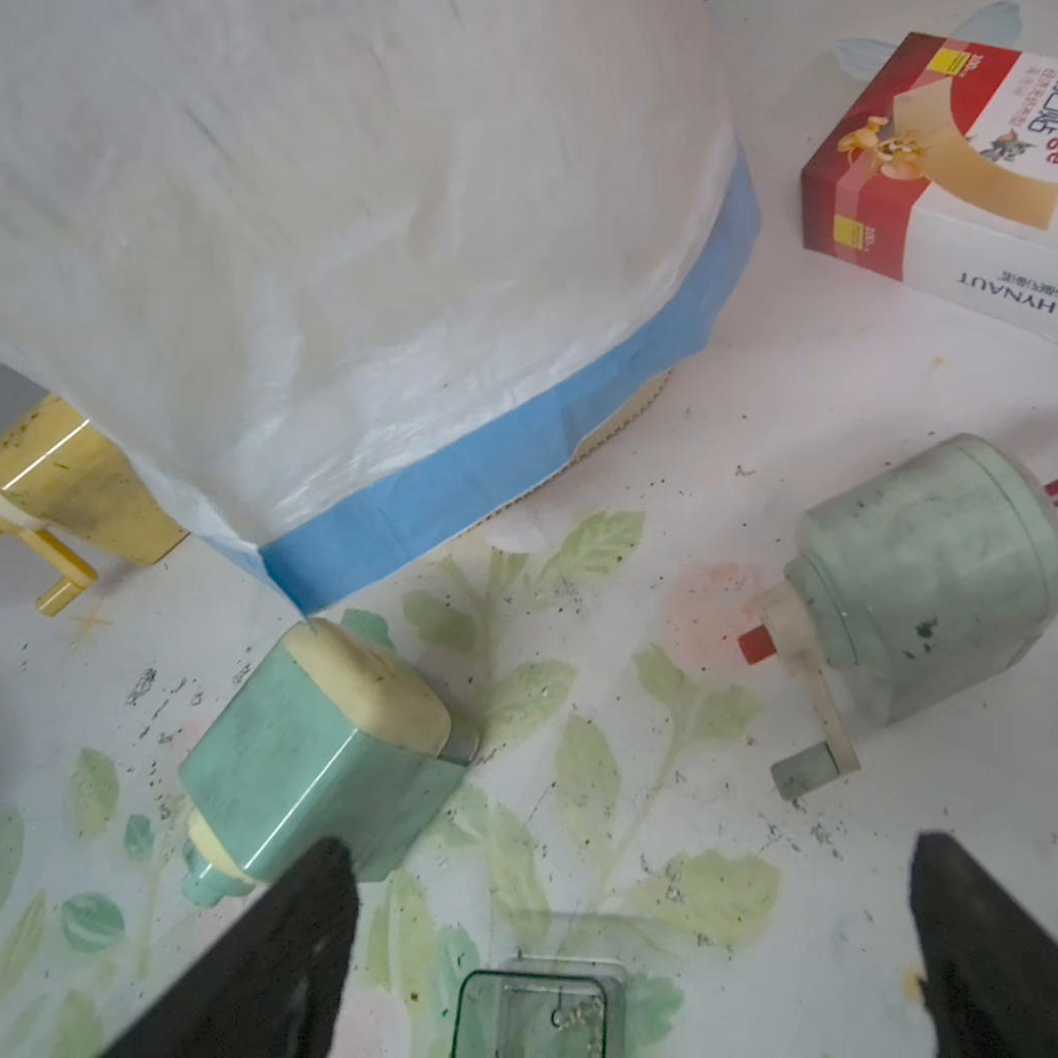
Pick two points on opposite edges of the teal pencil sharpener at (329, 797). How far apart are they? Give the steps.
Real size ≈ 8.3 cm
Edges: (222, 712), (403, 855)
Size in the image = √((403 - 222)² + (855 - 712)²) = 231 px
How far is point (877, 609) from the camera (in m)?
0.183
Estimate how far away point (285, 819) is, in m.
0.207
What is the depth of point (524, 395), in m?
0.186
